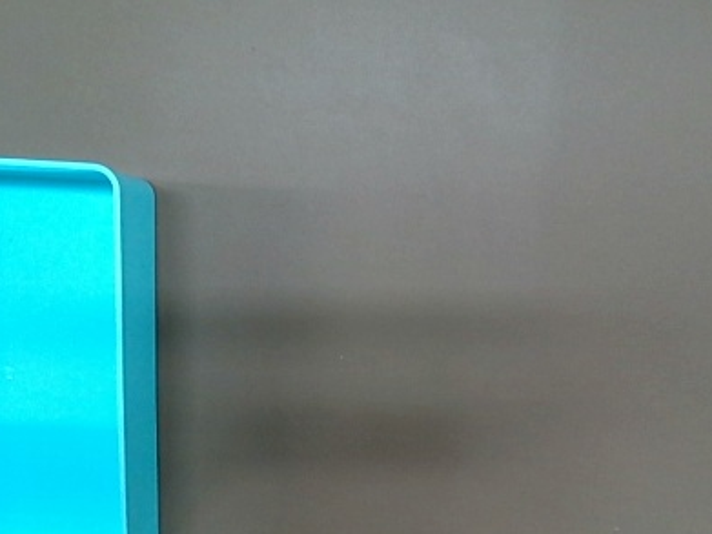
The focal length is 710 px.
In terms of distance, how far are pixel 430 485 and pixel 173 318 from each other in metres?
0.241

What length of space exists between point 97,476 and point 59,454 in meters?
0.034

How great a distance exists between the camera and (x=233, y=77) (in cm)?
51.7

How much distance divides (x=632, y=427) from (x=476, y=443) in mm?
126

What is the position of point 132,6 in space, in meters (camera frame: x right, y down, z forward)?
(-0.155, -0.180, 0.512)

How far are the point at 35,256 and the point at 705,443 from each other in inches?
21.28

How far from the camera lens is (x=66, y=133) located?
0.523m

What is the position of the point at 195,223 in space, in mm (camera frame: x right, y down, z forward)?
(-118, -31, 530)

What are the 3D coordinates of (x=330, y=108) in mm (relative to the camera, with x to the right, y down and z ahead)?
(-18, -113, 519)

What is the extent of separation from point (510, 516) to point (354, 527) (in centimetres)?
12.8

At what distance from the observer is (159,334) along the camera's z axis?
54.1 centimetres

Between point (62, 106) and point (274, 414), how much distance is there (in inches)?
10.74

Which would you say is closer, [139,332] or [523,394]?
[139,332]

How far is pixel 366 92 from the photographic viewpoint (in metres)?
0.517

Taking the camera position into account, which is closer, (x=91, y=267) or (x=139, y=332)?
(x=139, y=332)

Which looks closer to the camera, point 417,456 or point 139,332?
point 139,332

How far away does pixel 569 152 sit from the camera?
52.0 cm

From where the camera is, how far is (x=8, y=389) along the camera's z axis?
0.545m

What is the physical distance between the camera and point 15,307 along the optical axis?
537 millimetres

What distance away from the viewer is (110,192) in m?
0.527

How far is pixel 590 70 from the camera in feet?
1.682
